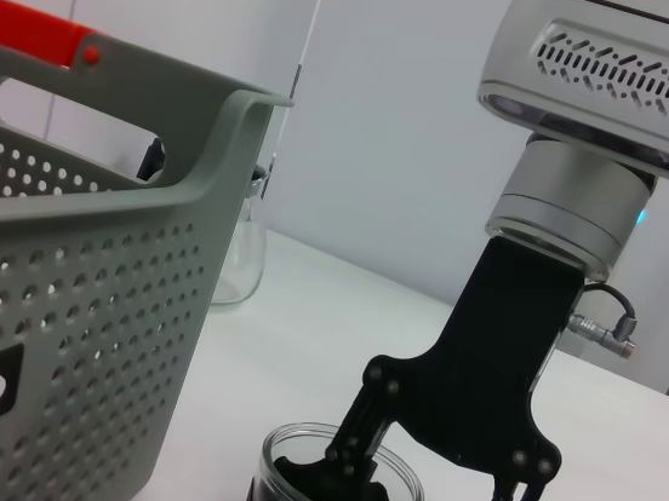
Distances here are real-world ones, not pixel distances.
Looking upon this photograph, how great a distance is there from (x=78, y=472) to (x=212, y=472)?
4.83 inches

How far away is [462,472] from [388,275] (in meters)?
0.443

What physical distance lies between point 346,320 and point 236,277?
11.6 centimetres

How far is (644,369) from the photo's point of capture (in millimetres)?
921

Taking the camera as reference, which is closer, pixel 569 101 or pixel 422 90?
pixel 569 101

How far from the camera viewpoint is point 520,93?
26.8 cm

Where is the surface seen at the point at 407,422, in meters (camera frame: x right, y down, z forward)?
(0.030, 0.071, 0.306)

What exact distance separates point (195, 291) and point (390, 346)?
0.364 metres

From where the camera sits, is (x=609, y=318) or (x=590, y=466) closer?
(x=590, y=466)

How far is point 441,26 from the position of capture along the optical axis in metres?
0.842

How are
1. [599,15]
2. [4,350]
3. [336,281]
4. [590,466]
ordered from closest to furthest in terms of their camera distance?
[4,350] < [599,15] < [590,466] < [336,281]

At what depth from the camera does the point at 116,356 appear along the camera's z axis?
9.96 inches

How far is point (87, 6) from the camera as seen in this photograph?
56.9 cm

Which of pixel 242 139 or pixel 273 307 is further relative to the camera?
pixel 273 307

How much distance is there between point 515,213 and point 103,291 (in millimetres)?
162

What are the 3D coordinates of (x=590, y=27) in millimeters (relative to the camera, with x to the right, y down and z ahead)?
(87, -76, 256)

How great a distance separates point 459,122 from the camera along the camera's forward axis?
0.847m

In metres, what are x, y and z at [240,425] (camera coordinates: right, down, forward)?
(-0.054, 0.101, 0.426)

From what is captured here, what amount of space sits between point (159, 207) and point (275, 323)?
38.3 cm

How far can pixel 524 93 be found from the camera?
26.7 centimetres

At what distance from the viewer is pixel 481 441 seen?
0.295 meters

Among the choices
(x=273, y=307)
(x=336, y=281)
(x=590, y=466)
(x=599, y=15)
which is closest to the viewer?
(x=599, y=15)

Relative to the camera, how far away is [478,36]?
0.832 metres
